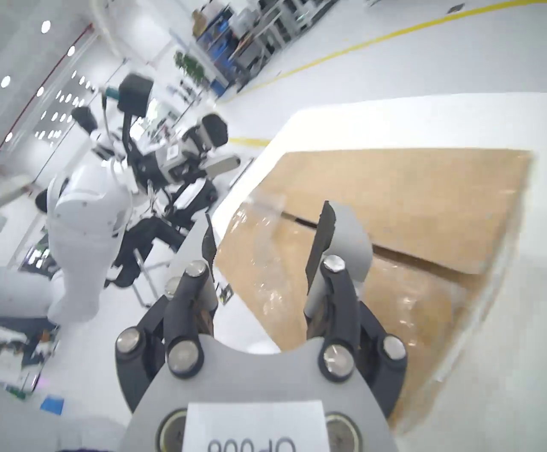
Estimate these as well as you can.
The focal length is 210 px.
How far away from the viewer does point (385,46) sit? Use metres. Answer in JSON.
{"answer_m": 1.73}
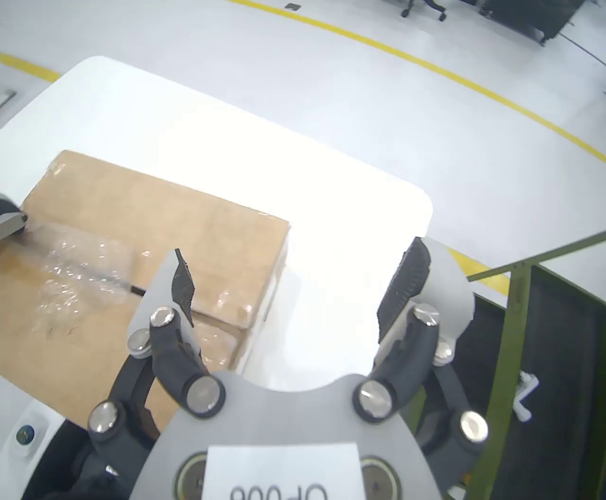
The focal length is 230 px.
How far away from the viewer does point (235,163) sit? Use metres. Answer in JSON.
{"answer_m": 0.47}
